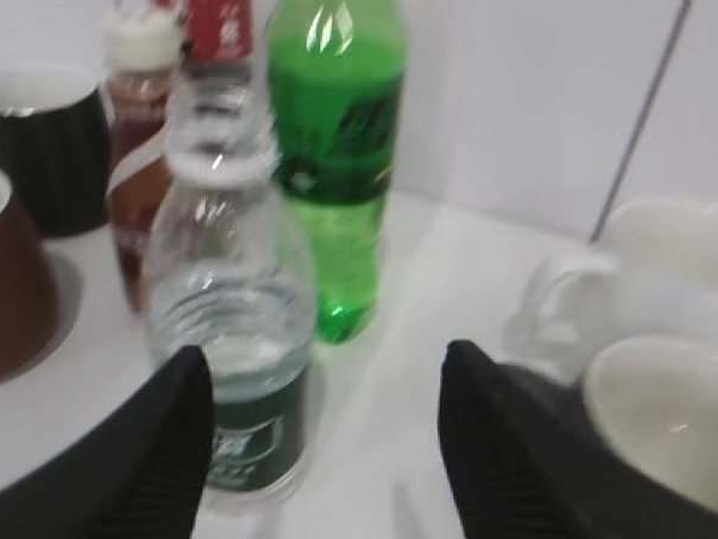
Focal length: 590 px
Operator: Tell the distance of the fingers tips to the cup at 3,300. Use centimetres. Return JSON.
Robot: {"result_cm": 21.1}
